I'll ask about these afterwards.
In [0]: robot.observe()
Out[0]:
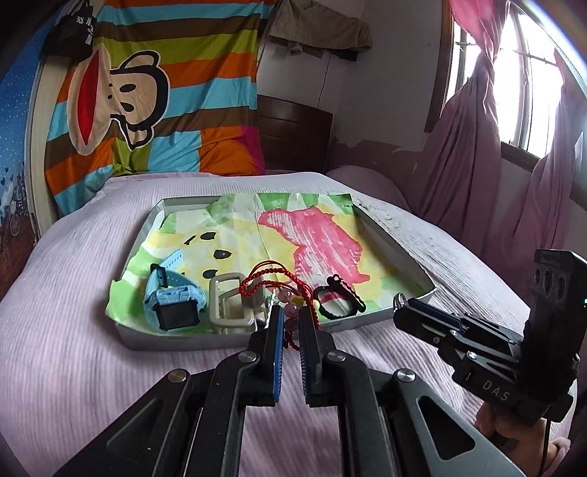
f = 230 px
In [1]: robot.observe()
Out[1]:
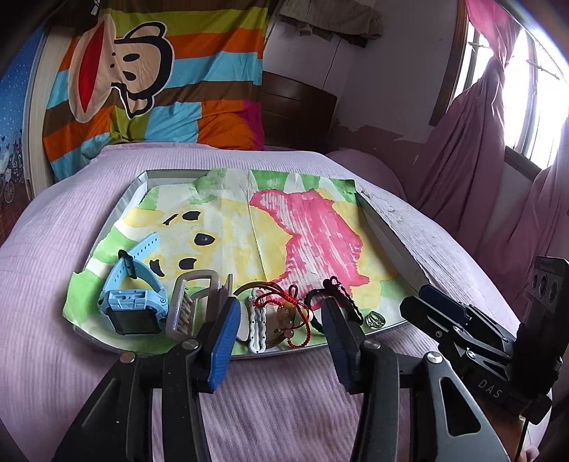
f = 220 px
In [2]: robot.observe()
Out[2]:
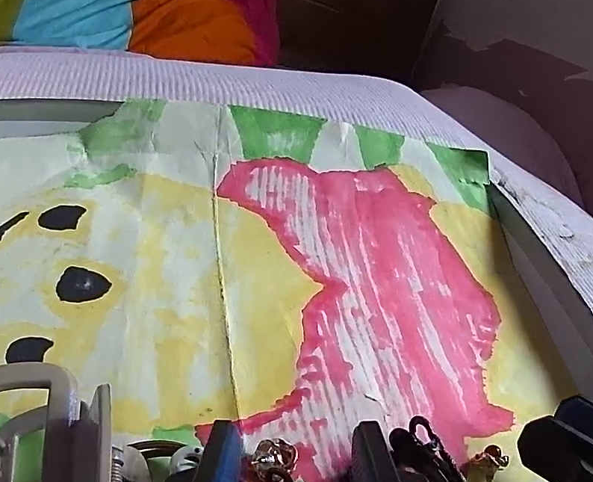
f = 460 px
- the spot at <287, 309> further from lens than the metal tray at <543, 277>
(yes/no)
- No.
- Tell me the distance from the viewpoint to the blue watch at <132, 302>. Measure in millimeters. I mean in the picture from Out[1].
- About 113 millimetres.
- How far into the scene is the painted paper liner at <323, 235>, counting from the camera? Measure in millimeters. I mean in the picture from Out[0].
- About 353 millimetres.
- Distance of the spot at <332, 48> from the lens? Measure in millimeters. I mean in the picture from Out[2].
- About 1454 millimetres.
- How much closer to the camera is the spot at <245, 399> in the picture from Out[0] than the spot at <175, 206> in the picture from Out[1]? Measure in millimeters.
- 196 millimetres.
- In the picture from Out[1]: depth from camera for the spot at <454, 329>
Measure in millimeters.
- About 104 millimetres.
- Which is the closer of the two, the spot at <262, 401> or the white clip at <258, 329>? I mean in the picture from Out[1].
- The spot at <262, 401>.
